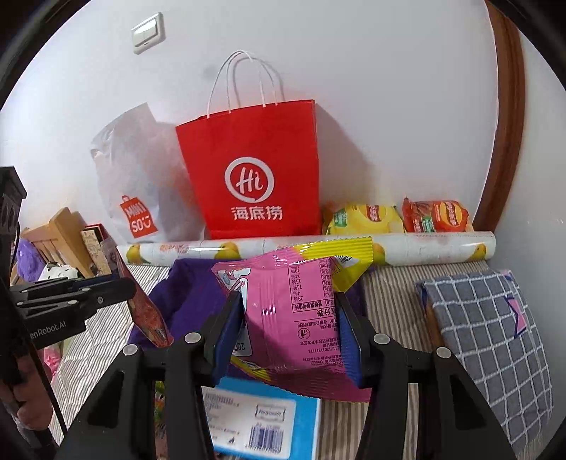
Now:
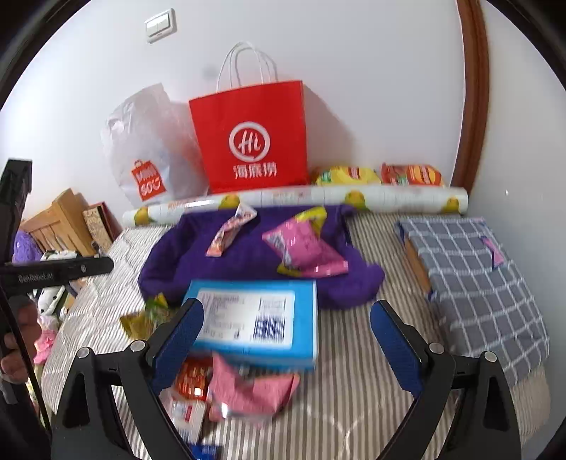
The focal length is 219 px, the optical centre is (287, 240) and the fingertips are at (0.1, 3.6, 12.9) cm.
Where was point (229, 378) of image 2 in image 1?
out of view
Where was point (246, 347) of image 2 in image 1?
[241, 453]
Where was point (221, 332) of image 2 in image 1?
[216, 434]
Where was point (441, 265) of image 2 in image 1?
[464, 344]
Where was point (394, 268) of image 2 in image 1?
[412, 343]
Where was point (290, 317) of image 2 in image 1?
[289, 428]
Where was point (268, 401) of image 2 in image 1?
out of view
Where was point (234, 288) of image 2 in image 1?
[228, 386]
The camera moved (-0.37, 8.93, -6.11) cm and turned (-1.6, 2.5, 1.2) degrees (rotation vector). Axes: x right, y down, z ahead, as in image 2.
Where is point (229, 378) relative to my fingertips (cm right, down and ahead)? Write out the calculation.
Same point in image 1: out of view, so can't triangulate
Depth: about 16.6 cm
Right of the camera: about -5.3 cm
Down from the camera: about 12.5 cm
Offset = (right, down, depth) - fingertips = (-5.3, 12.5, 16.6) - (0.1, 3.6, 12.9) = (-5.4, 8.9, 3.7) cm
Is that point where the fingertips would close? no
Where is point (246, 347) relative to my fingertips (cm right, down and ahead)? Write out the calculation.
Same point in image 1: (241, 453)
Lens distortion: too large to triangulate
Depth: about 18.7 cm
Right of the camera: about -3.9 cm
Down from the camera: about 10.1 cm
Offset = (right, down, depth) - fingertips = (-3.9, 10.1, 18.7) - (0.1, 3.6, 12.9) = (-4.0, 6.5, 5.8) cm
Is that point where the fingertips would close? no
